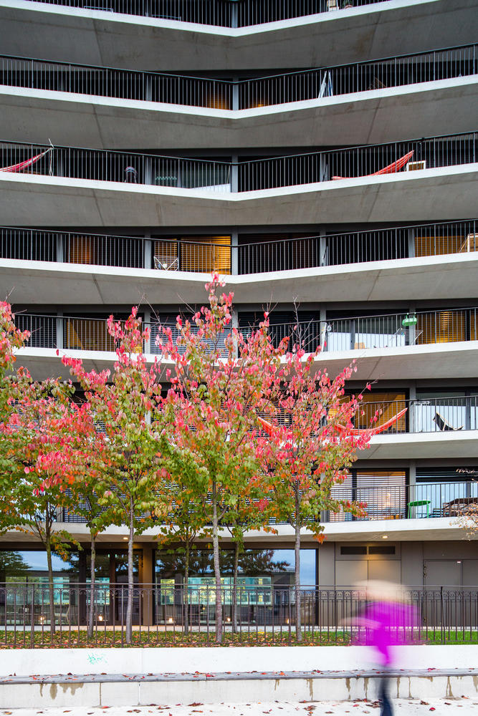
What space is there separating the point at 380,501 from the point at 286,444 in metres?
10.4

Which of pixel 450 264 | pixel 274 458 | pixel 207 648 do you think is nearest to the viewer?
pixel 207 648

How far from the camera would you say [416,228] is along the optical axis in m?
24.2

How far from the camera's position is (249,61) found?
960 inches

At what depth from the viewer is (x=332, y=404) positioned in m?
14.9

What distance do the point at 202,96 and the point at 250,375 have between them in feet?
55.3

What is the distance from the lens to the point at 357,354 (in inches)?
823

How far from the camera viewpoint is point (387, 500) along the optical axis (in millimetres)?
22766

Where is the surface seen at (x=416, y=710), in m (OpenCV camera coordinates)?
(3.02, 6.03, 9.98)

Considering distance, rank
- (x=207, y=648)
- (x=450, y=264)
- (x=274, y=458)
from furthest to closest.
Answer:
(x=450, y=264) > (x=274, y=458) > (x=207, y=648)

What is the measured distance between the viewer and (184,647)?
11.3 m

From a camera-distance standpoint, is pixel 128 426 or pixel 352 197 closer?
pixel 128 426

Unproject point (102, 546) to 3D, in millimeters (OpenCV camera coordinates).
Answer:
(-5140, 7128, 22062)

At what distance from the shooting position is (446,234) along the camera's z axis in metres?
24.1

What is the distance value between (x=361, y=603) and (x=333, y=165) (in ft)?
58.9

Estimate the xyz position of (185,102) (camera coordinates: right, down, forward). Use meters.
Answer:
(-2.30, -10.95, 24.97)

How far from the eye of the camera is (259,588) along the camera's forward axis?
43.6ft

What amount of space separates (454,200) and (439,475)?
10742 mm

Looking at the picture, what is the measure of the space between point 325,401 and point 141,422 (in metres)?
4.79

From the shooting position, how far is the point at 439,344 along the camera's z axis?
20.9 m

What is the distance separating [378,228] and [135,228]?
10146mm

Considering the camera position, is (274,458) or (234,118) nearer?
(274,458)

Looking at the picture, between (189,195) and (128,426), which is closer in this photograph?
(128,426)
